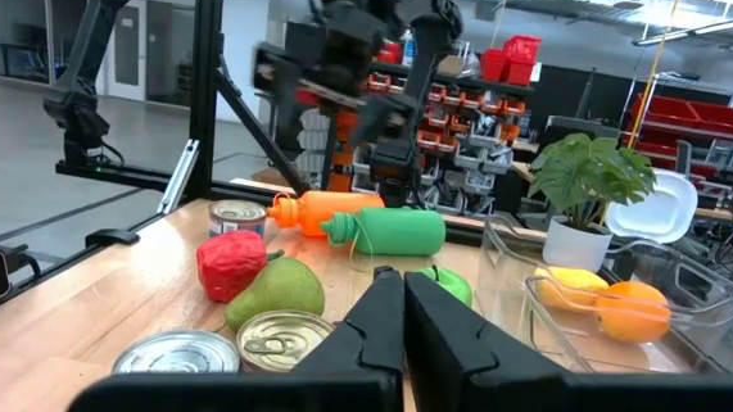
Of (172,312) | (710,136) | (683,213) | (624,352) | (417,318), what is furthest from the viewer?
(710,136)

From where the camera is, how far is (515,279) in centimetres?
44.4

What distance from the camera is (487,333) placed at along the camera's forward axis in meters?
0.070

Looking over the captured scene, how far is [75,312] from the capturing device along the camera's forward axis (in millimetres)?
389

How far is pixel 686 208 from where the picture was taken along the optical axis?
1.989 meters

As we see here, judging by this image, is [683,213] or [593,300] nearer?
[593,300]

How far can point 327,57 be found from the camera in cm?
43.5

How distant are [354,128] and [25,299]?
36.4 cm

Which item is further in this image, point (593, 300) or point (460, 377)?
point (593, 300)

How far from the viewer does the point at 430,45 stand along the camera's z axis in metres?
0.698

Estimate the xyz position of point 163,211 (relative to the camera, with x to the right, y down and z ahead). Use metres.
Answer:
(-0.334, 0.009, 0.677)

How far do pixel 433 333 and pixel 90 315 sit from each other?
0.427m

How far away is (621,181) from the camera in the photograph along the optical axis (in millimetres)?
634

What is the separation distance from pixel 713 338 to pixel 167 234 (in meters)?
0.706

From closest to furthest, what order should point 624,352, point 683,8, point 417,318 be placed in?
point 417,318
point 624,352
point 683,8

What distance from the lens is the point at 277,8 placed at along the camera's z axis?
15.509 feet

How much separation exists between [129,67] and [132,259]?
537.5 centimetres

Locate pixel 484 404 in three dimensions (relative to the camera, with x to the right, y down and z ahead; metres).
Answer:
(0.015, 0.025, 0.053)

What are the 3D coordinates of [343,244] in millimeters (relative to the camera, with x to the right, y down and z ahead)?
(-37, 62, 665)

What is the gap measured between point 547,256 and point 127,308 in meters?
0.627

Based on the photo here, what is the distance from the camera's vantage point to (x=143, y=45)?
483.9 centimetres

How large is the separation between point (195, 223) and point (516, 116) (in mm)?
1940

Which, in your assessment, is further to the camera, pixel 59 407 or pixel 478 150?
pixel 478 150
